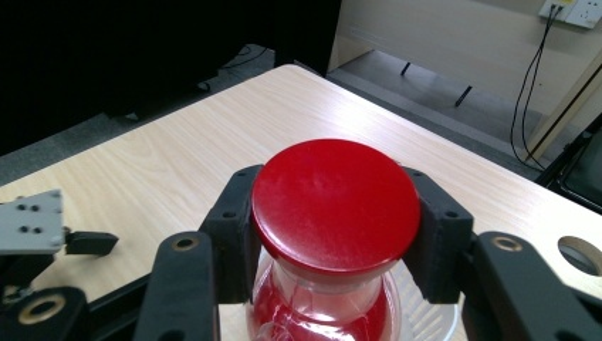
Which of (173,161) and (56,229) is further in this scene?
(173,161)

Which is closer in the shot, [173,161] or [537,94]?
[173,161]

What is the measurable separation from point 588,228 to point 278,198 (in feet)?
1.541

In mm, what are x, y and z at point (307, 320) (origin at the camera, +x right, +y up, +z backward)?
(2, -41, -84)

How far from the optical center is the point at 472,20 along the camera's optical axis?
4.300ft

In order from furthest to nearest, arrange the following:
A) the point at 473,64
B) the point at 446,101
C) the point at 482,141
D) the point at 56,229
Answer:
the point at 446,101
the point at 482,141
the point at 473,64
the point at 56,229

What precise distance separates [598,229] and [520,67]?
118.2 centimetres

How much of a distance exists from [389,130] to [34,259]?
0.454 metres

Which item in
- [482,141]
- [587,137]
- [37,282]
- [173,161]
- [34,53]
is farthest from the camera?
[482,141]

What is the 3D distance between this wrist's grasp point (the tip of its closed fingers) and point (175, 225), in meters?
0.286

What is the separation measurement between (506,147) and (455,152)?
4.275 feet

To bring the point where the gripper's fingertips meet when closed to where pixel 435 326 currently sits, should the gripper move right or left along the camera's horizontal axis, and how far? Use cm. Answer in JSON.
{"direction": "right", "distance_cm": 8.5}

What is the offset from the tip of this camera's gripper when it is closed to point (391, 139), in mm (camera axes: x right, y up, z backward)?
(132, 53, -367)

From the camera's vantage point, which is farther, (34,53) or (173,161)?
(34,53)

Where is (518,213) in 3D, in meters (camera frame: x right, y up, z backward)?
(0.274, -0.055, -0.384)

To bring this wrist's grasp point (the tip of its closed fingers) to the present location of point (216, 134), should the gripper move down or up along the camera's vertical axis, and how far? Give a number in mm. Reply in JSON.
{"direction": "up", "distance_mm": 61}

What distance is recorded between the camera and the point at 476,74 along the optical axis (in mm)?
1417

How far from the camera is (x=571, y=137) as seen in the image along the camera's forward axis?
52.94 inches

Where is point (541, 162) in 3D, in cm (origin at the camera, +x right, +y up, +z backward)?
(113.3, 3.5, -143.8)

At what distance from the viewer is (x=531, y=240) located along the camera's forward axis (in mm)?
356

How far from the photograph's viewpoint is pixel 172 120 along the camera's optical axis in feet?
1.602

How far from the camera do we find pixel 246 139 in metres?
0.461

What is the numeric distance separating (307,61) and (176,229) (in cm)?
140.2

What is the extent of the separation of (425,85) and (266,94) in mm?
1629

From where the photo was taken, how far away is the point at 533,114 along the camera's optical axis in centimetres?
149.2

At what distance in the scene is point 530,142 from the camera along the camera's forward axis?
1408mm

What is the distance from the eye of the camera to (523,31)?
121.5cm
